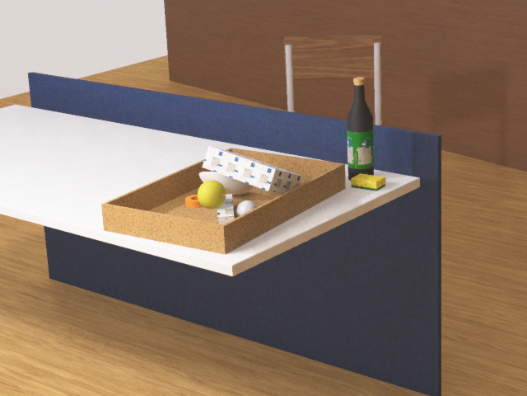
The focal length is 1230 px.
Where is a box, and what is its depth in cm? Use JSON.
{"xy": [250, 171], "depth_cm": 327.4}
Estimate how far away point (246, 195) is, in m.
3.510
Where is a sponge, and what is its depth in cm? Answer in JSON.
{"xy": [368, 181], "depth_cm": 351.3}
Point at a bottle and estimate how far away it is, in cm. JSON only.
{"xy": [360, 134], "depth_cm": 355.0}
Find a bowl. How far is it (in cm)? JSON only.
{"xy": [226, 182], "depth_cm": 342.5}
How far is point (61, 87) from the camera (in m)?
4.673
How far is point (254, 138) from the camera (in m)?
4.108
